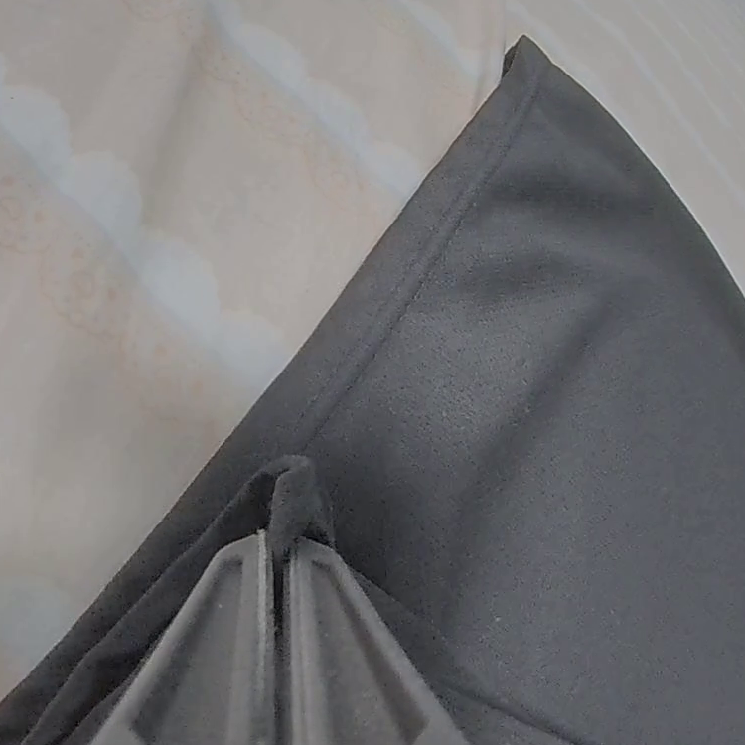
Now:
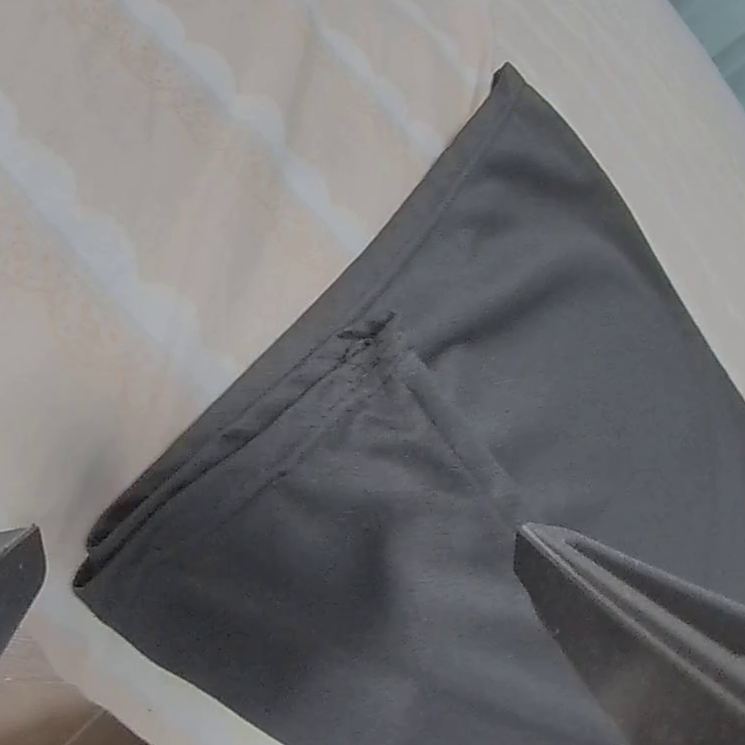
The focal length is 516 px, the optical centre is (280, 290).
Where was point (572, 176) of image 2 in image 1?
[619, 188]
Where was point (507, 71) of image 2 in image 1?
[523, 48]
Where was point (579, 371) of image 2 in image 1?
[625, 490]
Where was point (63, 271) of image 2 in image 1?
out of view
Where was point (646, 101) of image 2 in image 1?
[704, 66]
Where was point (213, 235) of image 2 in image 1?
[14, 398]
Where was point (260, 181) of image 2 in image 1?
[97, 293]
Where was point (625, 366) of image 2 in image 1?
[691, 460]
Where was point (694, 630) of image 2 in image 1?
on the gripper
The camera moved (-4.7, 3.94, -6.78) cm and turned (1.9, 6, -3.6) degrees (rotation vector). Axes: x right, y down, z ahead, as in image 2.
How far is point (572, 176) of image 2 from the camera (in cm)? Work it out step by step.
In image 1: (619, 188)
Lens distortion: too large to triangulate
Depth: about 26.9 cm
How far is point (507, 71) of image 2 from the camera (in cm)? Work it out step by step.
In image 1: (523, 48)
Lens distortion: too large to triangulate
Depth: about 26.9 cm
